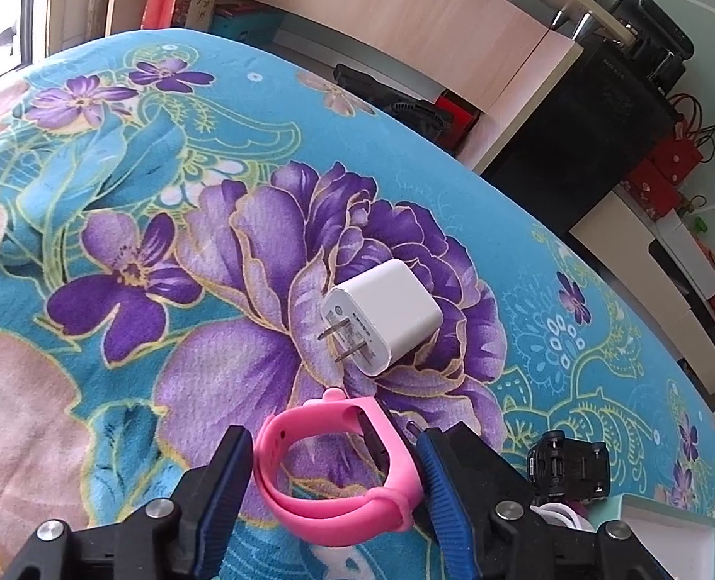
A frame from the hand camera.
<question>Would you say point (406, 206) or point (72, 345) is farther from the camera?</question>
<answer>Point (406, 206).</answer>
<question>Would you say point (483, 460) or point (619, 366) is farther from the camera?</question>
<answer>Point (619, 366).</answer>
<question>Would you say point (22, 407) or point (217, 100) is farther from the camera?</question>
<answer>Point (217, 100).</answer>
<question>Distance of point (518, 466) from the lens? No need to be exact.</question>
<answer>0.18 m.</answer>
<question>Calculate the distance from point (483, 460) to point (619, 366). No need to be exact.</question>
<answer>0.22 m.</answer>
